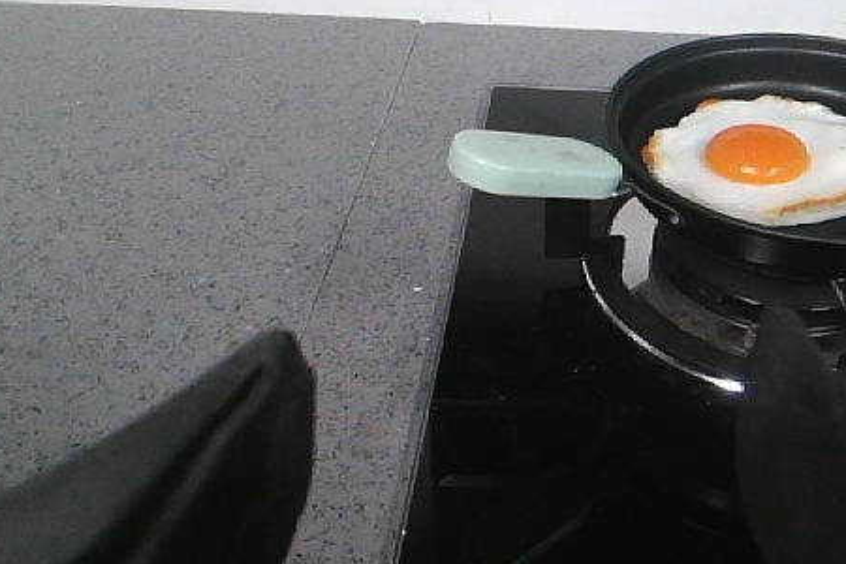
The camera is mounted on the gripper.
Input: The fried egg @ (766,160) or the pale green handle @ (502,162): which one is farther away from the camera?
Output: The fried egg
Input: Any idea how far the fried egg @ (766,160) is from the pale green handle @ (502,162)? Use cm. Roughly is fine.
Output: 13cm
